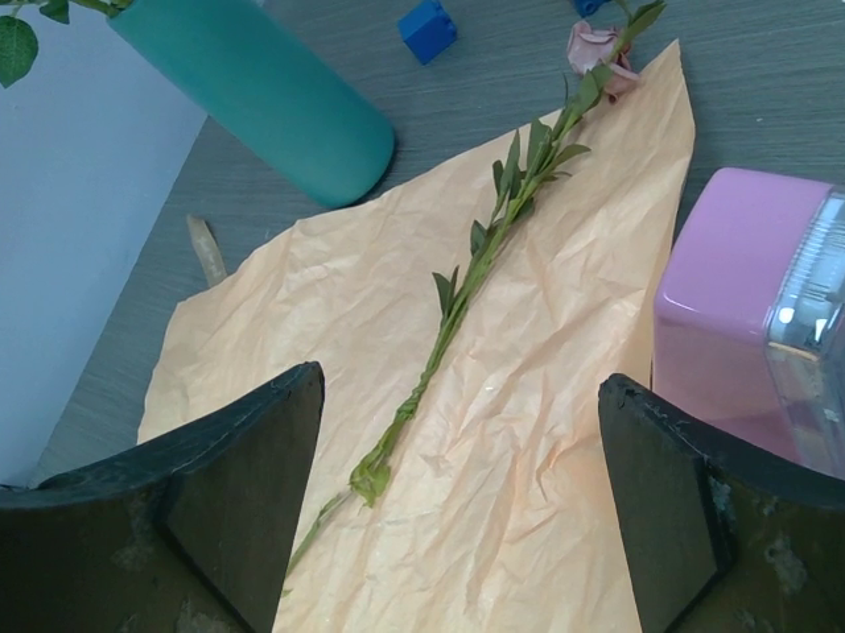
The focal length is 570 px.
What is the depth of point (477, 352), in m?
0.379
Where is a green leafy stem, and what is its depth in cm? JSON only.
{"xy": [518, 181], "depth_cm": 39.3}
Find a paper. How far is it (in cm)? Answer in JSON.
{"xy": [483, 547], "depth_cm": 32.8}
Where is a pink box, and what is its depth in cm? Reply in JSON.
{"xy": [813, 356], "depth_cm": 10.7}
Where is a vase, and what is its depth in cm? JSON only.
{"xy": [211, 42], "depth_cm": 37.9}
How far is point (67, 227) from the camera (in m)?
0.700
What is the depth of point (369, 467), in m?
0.381
